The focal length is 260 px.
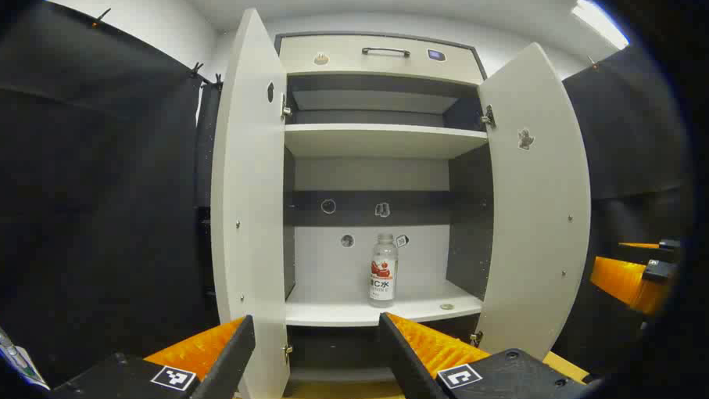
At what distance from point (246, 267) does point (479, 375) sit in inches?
10.19

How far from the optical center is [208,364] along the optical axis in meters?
0.08

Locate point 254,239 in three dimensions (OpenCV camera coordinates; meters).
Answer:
(-0.121, 0.056, 0.288)

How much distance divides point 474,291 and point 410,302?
16.9 cm

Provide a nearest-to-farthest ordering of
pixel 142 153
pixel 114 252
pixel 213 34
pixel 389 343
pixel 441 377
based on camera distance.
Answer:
pixel 441 377
pixel 389 343
pixel 114 252
pixel 142 153
pixel 213 34

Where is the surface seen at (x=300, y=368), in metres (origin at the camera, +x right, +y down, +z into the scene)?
(-0.117, 0.471, 0.482)

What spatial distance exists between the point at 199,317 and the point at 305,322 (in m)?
0.74

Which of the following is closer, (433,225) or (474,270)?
(474,270)

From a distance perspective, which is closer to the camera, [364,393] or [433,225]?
[364,393]

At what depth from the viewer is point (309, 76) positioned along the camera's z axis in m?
0.46

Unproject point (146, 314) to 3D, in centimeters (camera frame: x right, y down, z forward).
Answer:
(-70.0, 45.1, 55.6)

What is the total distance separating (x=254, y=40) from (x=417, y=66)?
358 millimetres

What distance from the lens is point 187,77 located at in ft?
2.51

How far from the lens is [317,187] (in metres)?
0.70

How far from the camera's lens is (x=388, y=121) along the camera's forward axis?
0.72 meters

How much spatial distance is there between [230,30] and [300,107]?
1.41m

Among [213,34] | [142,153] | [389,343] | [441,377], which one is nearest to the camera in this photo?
[441,377]

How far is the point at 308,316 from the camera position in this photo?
46.4cm

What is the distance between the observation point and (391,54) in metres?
0.47

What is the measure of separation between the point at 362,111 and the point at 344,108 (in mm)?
56

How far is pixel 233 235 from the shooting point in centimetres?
22.7

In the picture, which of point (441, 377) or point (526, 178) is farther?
point (526, 178)

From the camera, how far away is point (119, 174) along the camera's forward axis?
52.1cm
